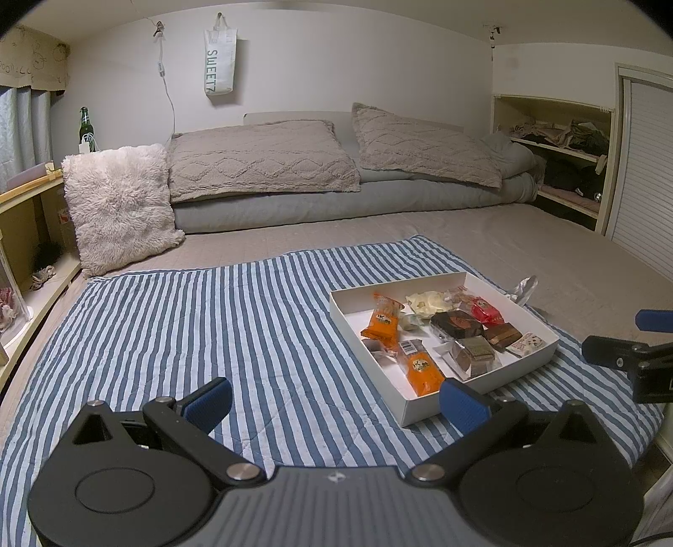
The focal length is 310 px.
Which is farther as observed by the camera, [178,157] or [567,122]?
[567,122]

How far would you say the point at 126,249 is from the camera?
29.45 inches

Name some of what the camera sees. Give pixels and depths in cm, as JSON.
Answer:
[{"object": "blue-and-white striped blanket", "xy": [189, 337], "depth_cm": 52.0}]

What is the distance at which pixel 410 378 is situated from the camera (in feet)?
1.390

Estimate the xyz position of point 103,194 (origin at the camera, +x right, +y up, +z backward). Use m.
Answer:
(-0.648, 0.311, -0.657)

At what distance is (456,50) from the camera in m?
1.223

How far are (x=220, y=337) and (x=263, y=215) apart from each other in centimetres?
65.0

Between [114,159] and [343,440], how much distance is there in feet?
3.095

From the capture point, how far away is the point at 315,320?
0.574 meters

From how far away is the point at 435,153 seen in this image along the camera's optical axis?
121.3 centimetres

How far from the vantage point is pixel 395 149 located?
117.6 cm

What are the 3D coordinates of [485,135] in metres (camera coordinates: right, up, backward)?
(0.912, 1.039, -1.547)

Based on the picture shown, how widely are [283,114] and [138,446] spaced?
58.22 inches

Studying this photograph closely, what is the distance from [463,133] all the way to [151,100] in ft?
5.099

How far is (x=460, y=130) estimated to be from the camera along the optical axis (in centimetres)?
147.7

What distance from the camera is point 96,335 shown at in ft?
1.531

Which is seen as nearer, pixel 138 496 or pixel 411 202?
pixel 138 496

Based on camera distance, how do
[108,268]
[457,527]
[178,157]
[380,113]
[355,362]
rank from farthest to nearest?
[380,113] > [178,157] > [108,268] > [355,362] > [457,527]
